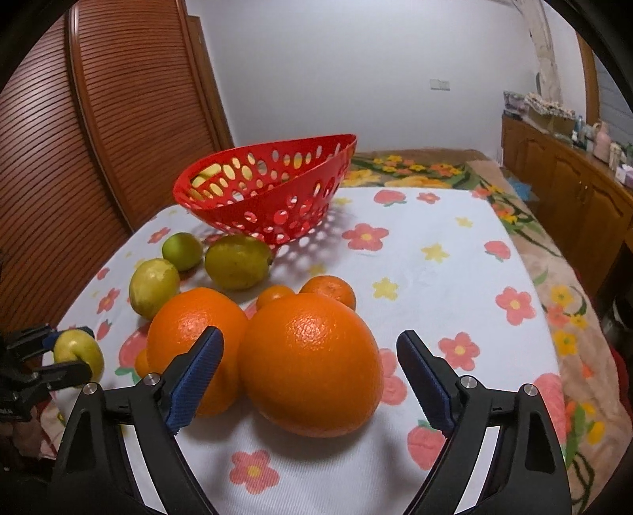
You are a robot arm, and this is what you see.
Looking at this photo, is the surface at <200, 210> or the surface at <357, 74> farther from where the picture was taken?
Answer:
surface at <357, 74>
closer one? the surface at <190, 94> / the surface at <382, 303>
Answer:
surface at <382, 303>
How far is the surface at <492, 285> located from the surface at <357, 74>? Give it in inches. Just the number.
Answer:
78.7
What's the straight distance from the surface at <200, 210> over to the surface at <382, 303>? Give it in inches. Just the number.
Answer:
7.5
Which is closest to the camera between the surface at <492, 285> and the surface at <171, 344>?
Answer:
surface at <171, 344>
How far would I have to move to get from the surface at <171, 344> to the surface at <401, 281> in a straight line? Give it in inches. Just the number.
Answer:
7.6
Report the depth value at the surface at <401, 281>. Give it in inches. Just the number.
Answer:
8.5
